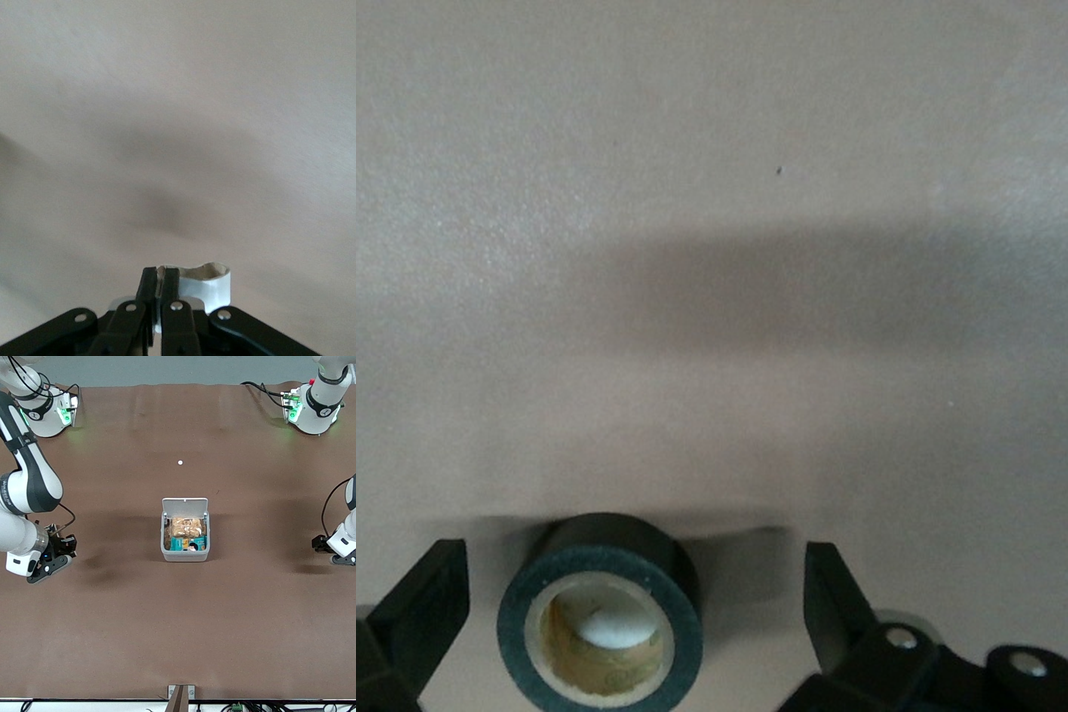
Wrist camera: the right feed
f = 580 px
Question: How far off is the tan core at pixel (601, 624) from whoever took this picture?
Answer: 154 millimetres.

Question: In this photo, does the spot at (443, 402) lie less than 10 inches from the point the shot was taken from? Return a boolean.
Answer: True

